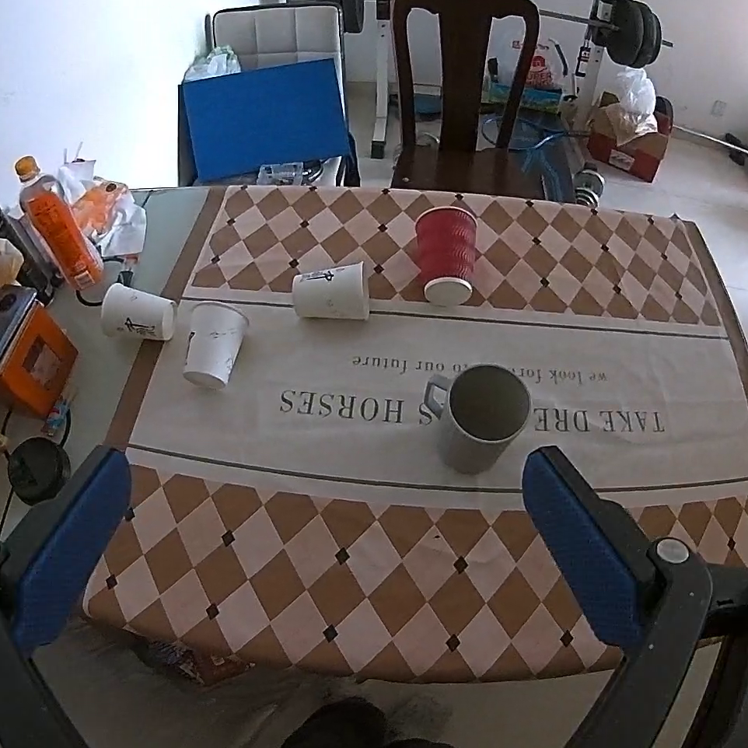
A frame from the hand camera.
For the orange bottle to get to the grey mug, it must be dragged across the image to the right.
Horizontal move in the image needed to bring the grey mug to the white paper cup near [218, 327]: left.
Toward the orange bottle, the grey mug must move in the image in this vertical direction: up.
